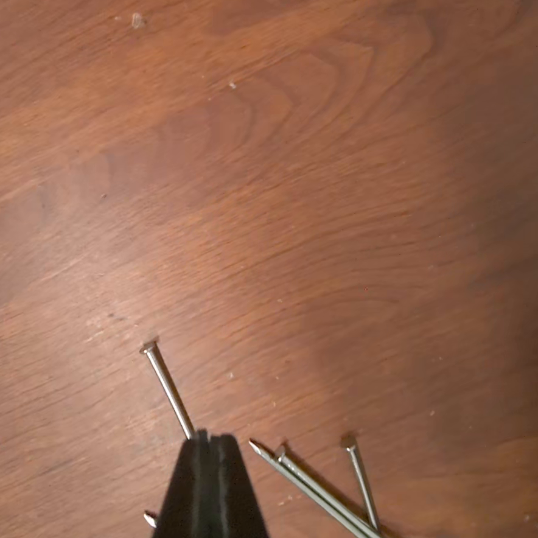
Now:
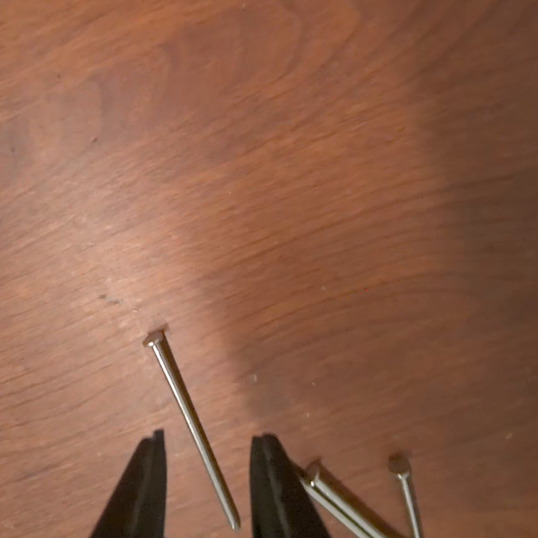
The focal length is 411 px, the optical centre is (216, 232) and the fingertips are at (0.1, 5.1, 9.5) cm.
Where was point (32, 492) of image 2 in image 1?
[53, 485]
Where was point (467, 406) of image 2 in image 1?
[398, 390]
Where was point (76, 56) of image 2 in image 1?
[91, 136]
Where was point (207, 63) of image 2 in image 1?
[185, 139]
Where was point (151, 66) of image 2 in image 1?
[145, 141]
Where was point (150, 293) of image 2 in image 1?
[147, 311]
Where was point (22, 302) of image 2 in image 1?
[48, 322]
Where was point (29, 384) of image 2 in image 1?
[52, 390]
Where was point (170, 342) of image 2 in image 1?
[162, 350]
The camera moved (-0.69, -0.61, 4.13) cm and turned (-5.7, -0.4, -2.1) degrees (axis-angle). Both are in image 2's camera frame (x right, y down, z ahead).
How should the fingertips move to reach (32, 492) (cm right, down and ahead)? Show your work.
Match in image 1: (53, 485)
Lens distortion: small
Corrected for the turn = (53, 485) rotated by (5.7, 0.4, 2.1) degrees = (57, 426)
Parallax in y = 426 - 492 = -66 px
Pixels from centre = 426 - 232 = 194 px
Depth = (focal length * move down - pixels from centre * move ahead) / parallax = (411 * (-0.61) - 194 * 4.13) / (-66) = (-250.71 - 801.22) / (-66) = -1051.93 / (-66) = 15.9 cm
Right of the camera: about -7.1 cm
Down from the camera: about 9.4 cm
Offset = (right, down, depth) - fingertips = (-7.1, 9.4, 15.9) - (0.1, 5.1, 9.5) = (-7.2, 4.3, 6.4) cm
Between the fingers? no
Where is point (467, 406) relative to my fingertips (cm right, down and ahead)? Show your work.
Match in image 1: (398, 390)
Lens distortion: small
Corrected for the turn = (398, 390) rotated by (5.7, 0.4, 2.1) degrees = (390, 351)
Parallax in x = 390 - 467 = -77 px
Pixels from centre = 390 - 216 = 174 px
Depth = (focal length * move right - pixels from centre * move ahead) / parallax = (411 * (-0.69) - 174 * 4.13) / (-77) = (-283.59 - 718.62) / (-77) = -1002.21 / (-77) = 13.0 cm
Right of the camera: about 8.0 cm
Down from the camera: about 5.1 cm
Offset = (right, down, depth) - fingertips = (8.0, 5.1, 13.0) - (0.1, 5.1, 9.5) = (7.9, 0.0, 3.5) cm
Between the fingers? no
